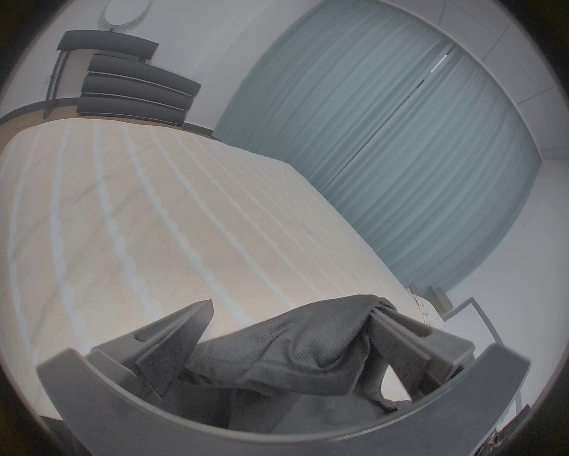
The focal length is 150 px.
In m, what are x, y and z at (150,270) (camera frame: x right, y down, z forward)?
(-0.148, 0.047, 0.134)

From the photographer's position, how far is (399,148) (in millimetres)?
1015

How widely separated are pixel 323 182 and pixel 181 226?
1.348 meters

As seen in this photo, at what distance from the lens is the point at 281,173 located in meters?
0.791

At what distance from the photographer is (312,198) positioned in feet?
2.716

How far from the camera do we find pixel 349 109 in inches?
43.23

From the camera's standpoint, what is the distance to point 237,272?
0.695ft

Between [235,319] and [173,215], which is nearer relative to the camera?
[235,319]

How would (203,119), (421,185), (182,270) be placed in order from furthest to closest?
1. (203,119)
2. (421,185)
3. (182,270)

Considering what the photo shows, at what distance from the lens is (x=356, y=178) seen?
1242 mm

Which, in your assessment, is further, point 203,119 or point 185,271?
point 203,119

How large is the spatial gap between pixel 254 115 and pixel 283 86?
18.11 inches

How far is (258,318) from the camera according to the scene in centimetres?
18.1

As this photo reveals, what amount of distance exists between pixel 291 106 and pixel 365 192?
1.123 m

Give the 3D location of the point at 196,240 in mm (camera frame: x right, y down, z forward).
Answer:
(-126, 18, 202)

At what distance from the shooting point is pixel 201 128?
1.591 metres

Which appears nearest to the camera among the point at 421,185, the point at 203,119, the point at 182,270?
the point at 182,270

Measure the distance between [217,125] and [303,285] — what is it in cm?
227.3

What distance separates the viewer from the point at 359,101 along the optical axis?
1.040 metres

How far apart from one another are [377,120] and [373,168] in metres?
0.441

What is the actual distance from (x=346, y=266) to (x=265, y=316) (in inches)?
14.85

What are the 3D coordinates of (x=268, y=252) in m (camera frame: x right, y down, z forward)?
(-0.030, 0.046, 0.288)

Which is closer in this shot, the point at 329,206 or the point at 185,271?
the point at 185,271
